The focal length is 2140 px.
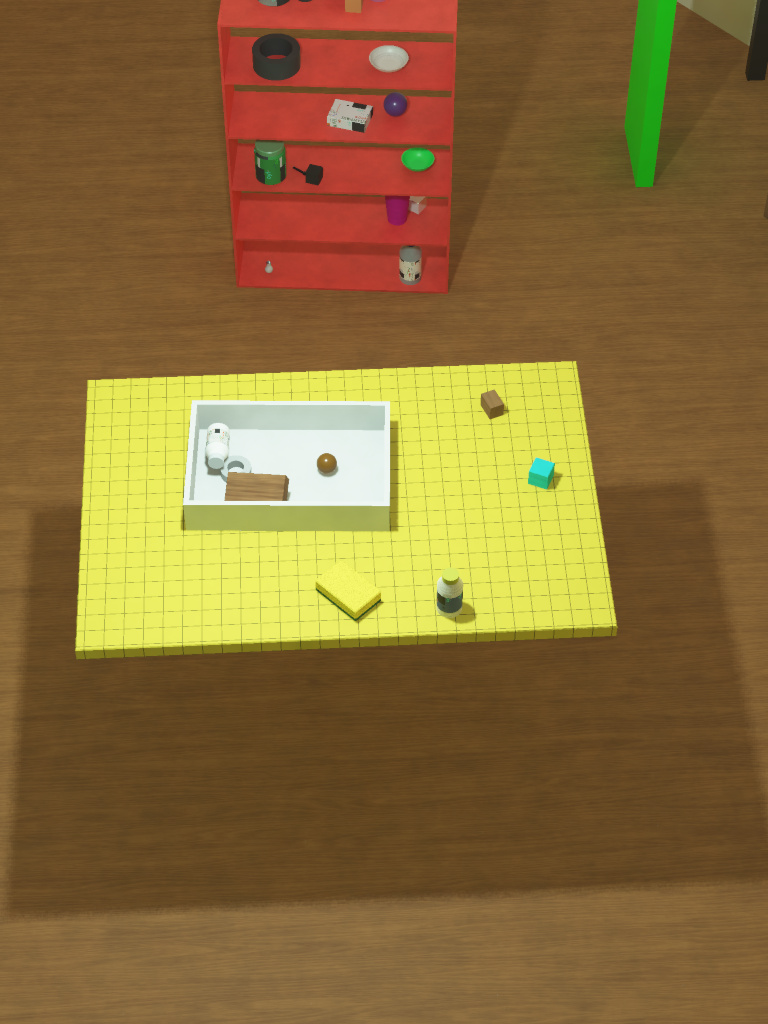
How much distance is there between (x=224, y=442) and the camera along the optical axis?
13.309ft

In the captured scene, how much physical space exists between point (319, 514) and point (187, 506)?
0.244 metres

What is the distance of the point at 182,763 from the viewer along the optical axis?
175.62 inches

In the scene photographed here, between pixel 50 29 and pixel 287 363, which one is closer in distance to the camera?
pixel 287 363

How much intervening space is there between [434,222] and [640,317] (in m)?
0.561

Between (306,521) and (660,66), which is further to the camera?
(660,66)

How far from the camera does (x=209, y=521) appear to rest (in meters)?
3.969

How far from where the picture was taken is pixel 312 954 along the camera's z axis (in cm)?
418.0

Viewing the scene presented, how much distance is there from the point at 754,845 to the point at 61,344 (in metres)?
2.087

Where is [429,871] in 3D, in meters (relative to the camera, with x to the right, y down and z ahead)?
(0.092, 0.723, 4.298)

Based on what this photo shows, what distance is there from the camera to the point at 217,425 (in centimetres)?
408.1

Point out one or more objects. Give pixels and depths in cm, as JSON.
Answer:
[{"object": "ball", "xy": [326, 463], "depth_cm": 404.5}, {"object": "bottle", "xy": [449, 593], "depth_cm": 380.6}]

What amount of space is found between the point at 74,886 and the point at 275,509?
92.5 cm

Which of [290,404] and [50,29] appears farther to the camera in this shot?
[50,29]

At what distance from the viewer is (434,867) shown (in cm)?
430.4

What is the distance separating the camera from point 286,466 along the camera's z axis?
4086mm

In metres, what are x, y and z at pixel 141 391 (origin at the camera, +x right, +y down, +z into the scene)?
(-0.478, -0.238, 4.214)

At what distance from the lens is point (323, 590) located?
12.719 feet
